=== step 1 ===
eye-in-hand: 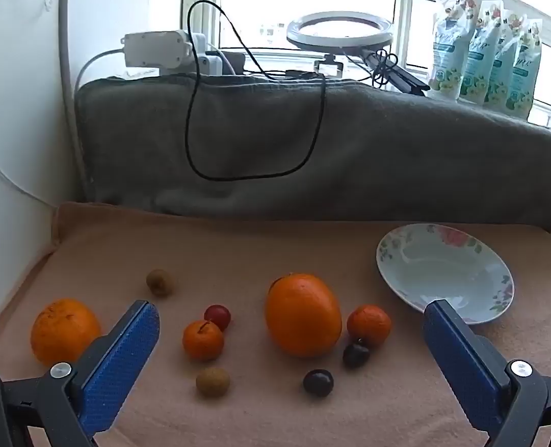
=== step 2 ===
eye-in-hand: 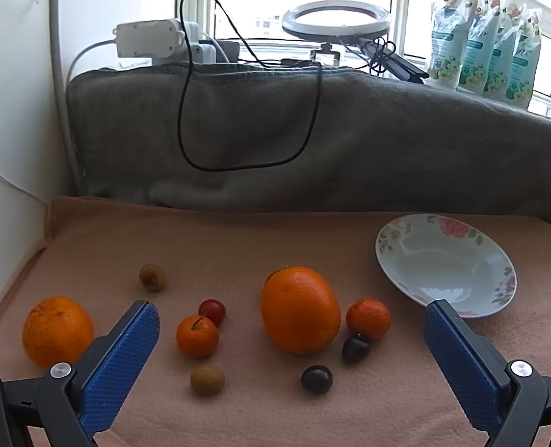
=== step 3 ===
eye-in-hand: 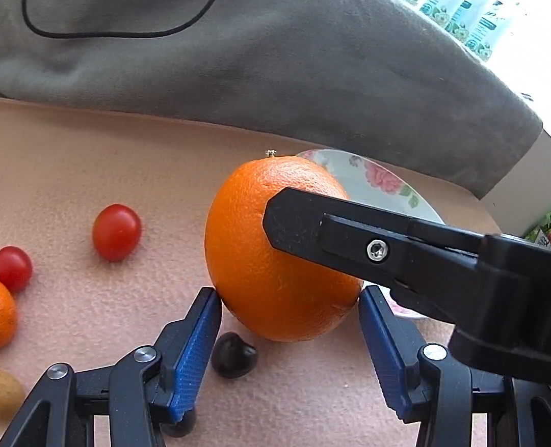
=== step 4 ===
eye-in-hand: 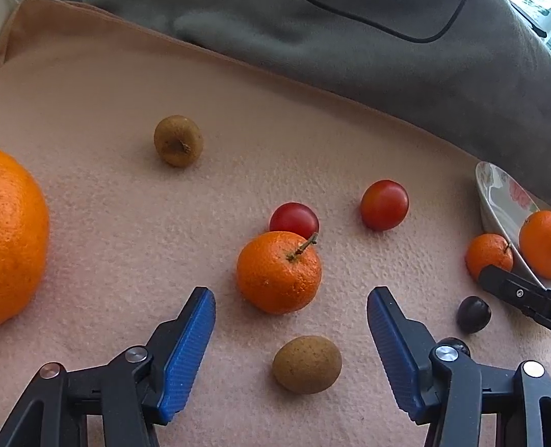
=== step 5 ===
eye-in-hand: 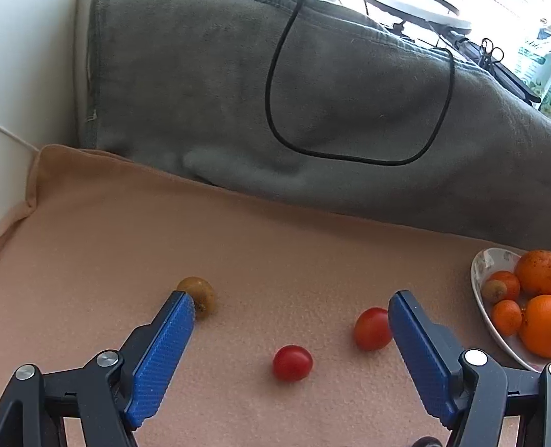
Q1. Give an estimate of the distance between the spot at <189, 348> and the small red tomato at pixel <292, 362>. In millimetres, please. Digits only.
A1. 68

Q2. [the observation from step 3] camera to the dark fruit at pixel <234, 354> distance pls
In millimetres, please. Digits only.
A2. 148

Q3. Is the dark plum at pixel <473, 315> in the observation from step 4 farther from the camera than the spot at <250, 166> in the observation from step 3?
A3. Yes.

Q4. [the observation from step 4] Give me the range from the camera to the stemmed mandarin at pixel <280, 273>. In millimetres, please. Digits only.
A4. 123

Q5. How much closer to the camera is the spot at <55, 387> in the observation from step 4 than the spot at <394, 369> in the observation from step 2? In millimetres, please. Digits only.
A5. 180

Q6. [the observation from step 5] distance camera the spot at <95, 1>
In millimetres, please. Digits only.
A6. 198

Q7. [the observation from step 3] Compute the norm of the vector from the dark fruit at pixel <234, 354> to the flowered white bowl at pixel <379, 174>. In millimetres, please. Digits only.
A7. 235

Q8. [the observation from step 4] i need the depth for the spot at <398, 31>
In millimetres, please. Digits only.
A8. 216

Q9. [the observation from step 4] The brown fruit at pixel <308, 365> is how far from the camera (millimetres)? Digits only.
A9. 110

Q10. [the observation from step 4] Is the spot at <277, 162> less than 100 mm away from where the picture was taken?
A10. No.

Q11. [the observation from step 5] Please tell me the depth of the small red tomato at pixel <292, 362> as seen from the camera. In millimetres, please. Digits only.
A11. 184

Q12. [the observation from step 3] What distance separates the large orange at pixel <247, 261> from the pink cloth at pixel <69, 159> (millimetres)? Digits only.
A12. 191

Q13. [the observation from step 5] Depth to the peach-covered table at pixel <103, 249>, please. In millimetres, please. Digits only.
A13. 229

